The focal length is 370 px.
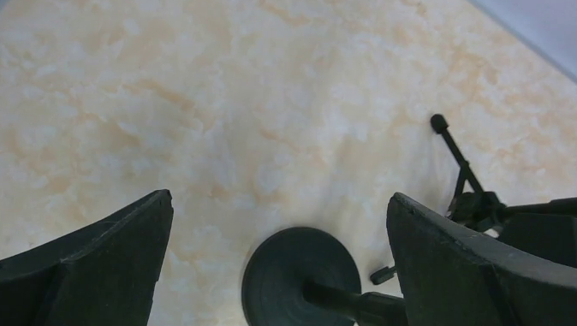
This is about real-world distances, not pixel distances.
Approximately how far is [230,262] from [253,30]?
224 mm

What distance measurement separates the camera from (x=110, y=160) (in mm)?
297

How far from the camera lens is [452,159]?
426mm

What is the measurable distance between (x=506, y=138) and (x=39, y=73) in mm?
505

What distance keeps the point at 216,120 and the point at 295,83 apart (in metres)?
0.092

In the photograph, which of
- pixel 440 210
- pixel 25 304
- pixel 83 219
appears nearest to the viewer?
pixel 25 304

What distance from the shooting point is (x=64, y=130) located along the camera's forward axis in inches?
11.35

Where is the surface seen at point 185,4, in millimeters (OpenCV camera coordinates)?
(-99, -151, 345)

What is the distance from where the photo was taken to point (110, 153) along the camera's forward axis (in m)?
0.298

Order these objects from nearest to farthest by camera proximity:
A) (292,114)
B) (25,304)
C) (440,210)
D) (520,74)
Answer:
(25,304), (292,114), (440,210), (520,74)

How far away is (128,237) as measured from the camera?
107mm

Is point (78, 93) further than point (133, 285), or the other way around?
point (78, 93)

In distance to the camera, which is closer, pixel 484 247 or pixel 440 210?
pixel 484 247

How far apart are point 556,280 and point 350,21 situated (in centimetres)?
38.9

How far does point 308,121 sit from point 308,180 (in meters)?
0.059

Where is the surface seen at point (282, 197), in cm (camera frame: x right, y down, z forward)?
(-0.6, 3.2, 34.4)

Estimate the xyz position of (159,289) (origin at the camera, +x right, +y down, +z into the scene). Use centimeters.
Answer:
(-10.3, 10.1, 29.2)

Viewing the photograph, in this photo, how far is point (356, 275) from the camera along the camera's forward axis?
1.133ft

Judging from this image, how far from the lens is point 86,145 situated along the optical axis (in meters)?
0.292

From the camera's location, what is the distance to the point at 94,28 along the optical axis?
1.020ft

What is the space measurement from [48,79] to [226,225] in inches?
7.47

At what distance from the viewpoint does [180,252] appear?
30.3 cm
